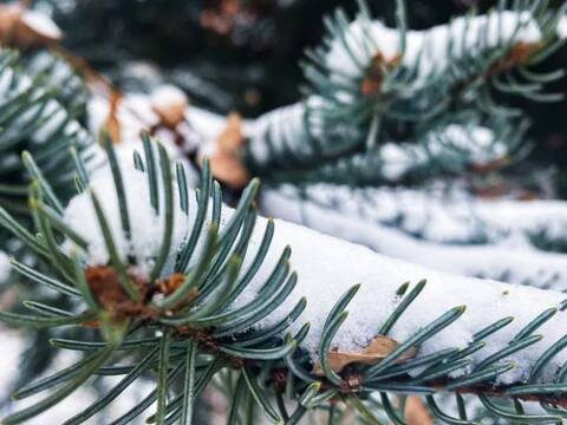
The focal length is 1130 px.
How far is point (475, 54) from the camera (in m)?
0.370
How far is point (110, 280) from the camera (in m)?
0.238
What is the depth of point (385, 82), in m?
0.359
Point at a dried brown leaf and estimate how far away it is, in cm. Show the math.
Position in the image: (365, 355)
Opposite edges: (315, 365), (416, 350)
Size in the image = sqrt((416 - 315)^2 + (365 - 350)^2) = 102 px
Actual size ≈ 2.4 cm
Depth = focal length * actual size / size in the image = 1130 * 2.4 / 102 = 26.6 cm
